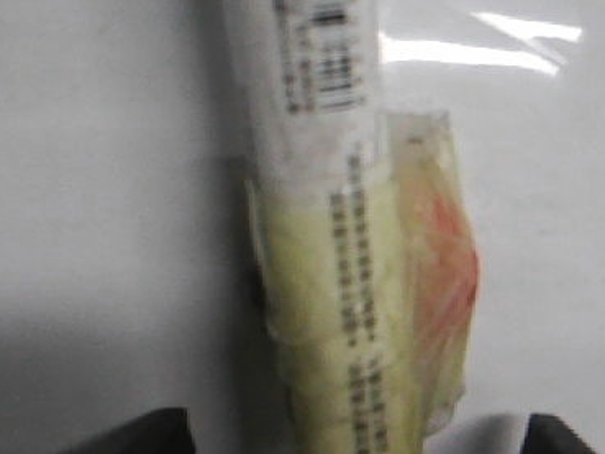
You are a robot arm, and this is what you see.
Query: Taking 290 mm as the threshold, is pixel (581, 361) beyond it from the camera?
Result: No
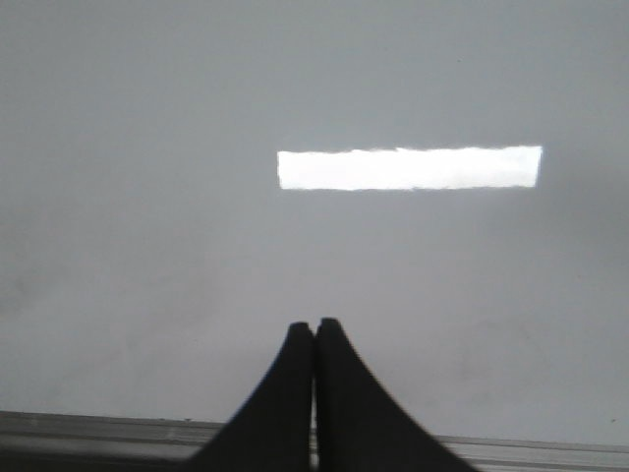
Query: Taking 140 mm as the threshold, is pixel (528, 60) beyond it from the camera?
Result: Yes
